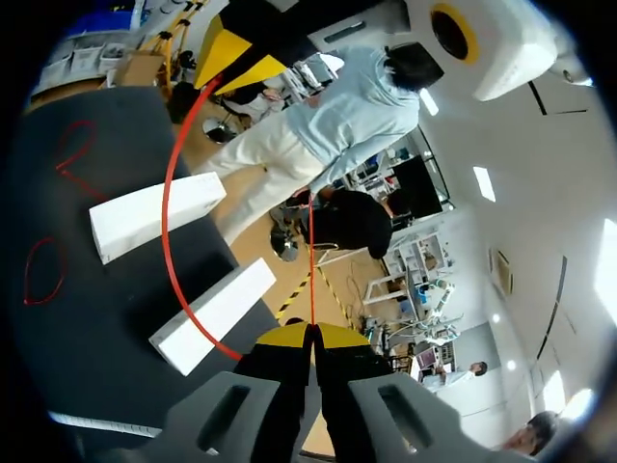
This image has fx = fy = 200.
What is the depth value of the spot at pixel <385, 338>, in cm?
229.2

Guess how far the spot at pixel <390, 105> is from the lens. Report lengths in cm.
61.0

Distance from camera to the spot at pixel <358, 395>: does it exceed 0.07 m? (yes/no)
no

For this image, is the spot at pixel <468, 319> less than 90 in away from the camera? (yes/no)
no

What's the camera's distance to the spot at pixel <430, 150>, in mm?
4634

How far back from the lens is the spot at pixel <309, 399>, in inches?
18.9

